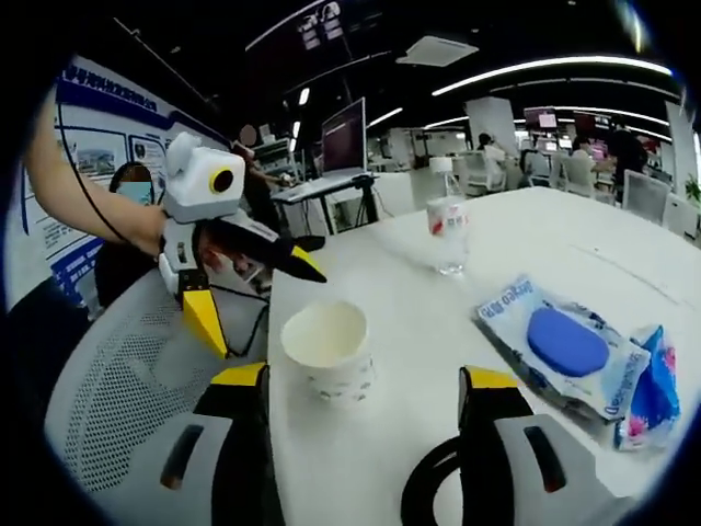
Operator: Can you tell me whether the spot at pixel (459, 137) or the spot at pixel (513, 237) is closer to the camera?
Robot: The spot at pixel (513, 237)
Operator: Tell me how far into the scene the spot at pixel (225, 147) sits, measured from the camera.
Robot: 151.3in
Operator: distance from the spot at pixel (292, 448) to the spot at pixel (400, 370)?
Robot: 4.9in
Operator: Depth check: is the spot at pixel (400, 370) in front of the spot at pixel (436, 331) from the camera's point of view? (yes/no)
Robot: Yes
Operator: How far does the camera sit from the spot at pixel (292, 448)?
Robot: 5.6in
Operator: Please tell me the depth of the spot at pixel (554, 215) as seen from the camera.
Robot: 18.8in
